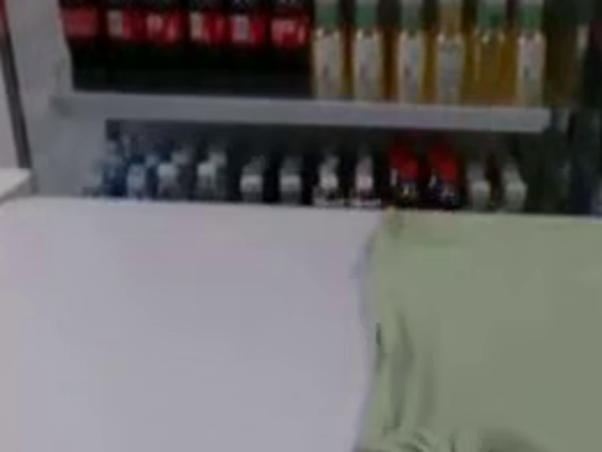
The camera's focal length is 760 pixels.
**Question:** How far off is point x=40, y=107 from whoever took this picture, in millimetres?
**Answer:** Looks like 1392 millimetres.

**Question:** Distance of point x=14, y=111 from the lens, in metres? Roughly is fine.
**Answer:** 1.34 metres.

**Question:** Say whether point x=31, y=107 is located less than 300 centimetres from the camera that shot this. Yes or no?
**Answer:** yes

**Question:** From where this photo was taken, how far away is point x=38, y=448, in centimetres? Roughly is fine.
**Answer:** About 34 centimetres from the camera.

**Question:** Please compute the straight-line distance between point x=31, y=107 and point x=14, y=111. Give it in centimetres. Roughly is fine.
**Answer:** I get 5 centimetres.

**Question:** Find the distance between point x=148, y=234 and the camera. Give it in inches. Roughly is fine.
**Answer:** 23 inches from the camera.

